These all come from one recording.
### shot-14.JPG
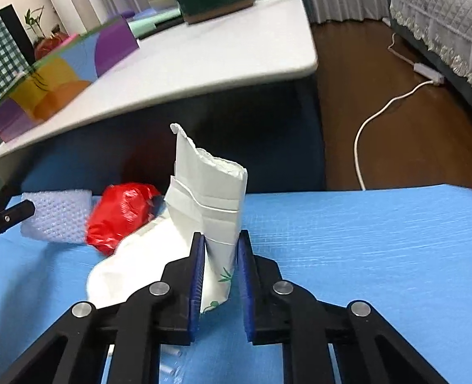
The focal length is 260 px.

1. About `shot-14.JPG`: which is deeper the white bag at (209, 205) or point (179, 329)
white bag at (209, 205)
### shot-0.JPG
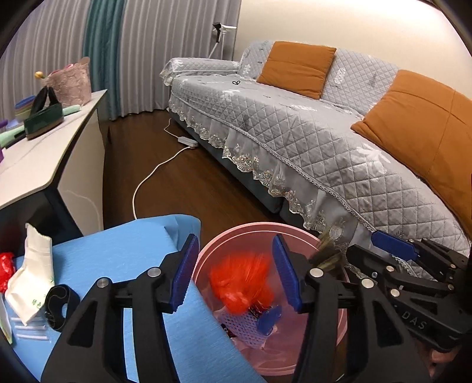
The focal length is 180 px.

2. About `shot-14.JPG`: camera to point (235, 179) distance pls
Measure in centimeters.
10.4
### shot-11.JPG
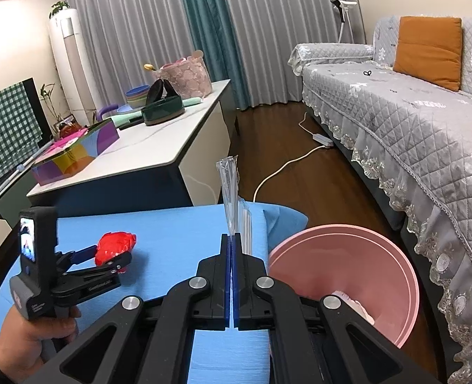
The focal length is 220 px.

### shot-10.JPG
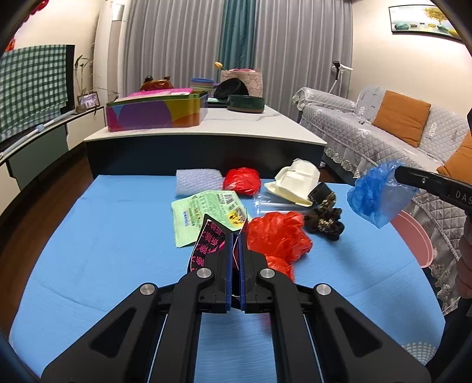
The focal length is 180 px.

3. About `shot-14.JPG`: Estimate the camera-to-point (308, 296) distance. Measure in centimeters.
7.6
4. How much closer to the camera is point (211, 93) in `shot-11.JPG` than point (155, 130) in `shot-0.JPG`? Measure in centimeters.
40.2
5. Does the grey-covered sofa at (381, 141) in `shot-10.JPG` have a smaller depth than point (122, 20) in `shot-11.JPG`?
yes
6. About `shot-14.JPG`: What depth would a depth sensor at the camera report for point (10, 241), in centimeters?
28.0
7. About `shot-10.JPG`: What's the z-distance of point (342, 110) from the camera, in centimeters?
154.8
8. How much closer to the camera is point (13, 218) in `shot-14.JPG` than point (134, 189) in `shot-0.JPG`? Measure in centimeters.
55.5
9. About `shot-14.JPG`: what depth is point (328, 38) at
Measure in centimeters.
127.3
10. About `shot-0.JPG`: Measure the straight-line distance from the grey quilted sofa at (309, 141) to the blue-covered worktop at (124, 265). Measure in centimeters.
46.2
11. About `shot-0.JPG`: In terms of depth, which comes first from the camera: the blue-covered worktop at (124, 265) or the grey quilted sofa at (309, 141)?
blue-covered worktop
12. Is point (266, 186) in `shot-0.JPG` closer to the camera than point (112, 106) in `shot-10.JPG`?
no
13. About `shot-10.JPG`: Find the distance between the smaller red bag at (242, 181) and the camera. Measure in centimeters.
34.4
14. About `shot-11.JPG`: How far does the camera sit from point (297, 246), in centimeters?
34.1
